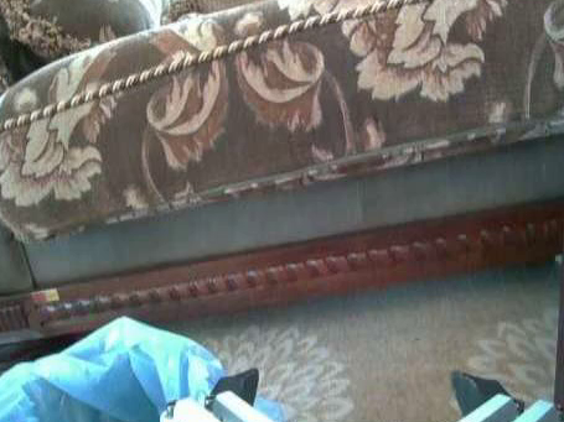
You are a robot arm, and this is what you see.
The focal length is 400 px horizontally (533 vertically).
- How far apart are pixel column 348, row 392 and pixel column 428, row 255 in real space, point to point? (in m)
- ~0.240 m
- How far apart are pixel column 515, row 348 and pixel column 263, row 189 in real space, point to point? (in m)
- ~0.472 m
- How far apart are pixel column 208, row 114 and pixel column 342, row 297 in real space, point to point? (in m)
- ~0.432 m
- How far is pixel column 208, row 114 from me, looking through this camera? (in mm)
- ~651 mm
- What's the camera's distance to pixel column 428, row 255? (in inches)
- ~28.3 in
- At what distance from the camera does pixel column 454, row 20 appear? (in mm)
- ~568 mm
